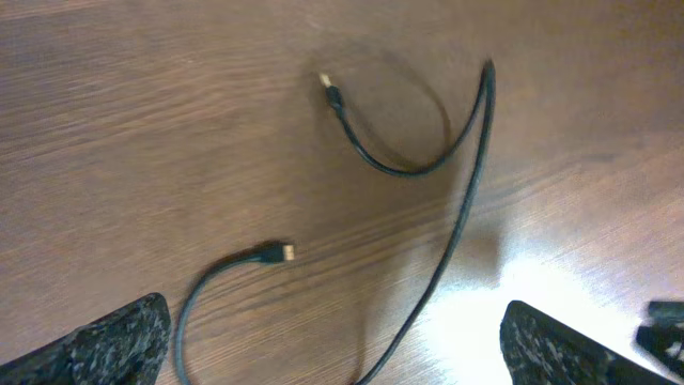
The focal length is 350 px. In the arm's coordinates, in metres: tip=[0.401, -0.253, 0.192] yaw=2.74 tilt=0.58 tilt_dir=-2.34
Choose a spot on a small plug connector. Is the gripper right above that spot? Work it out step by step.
Small plug connector: at (333, 95)
Where the gripper would land: (284, 253)
Offset right in the picture ~ 0.040 m
Offset up in the picture ~ 0.139 m
Picture right, in the arm's axes = (cos(yaw), sin(yaw)) = (cos(2.74), sin(2.74)) = (-0.920, 0.391)
Picture up, in the arm's axes = (-sin(yaw), cos(yaw)) = (-0.391, -0.920)
Move = offset right * picture right + offset up * picture up = 0.040 * (-0.920, 0.391) + 0.139 * (-0.391, -0.920) = (-0.091, -0.112) m
New position = tip + move = (0.401, -0.253) + (-0.091, -0.112) = (0.310, -0.365) m
Length of the move = sqrt((-0.091)**2 + (-0.112)**2) = 0.144 m
Lined up (within 0.02 m)? 0.144 >= 0.02, so no
